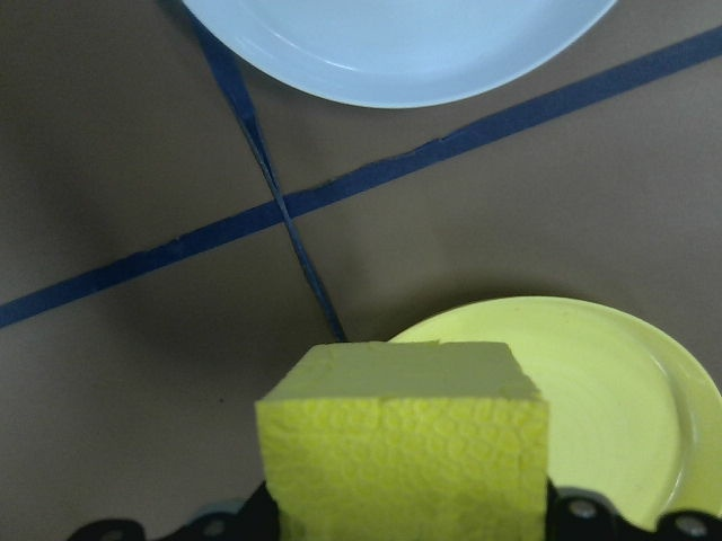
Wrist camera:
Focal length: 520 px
distance from the yellow plate near (615,384) to the yellow block near (401,452) is roughly 16.7 centimeters
The estimated depth of the yellow plate near (615,384) from the camera is 24.4 centimeters.
distance from the spot at (201,306) to the spot at (328,255) is roughly 6.5 centimeters
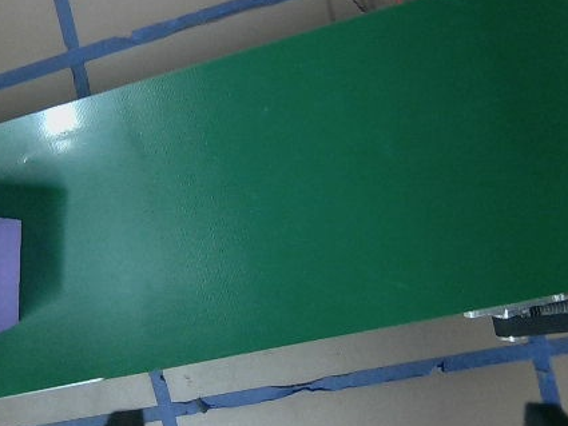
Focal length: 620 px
distance from the spot at (382,335) to the spot at (348,422) is roughly 6.2 centimeters
The estimated depth of the spot at (348,422) from the camera is 39.7 centimeters.
distance from the spot at (115,299) to the spot at (10,237) is roughly 6.7 centimeters
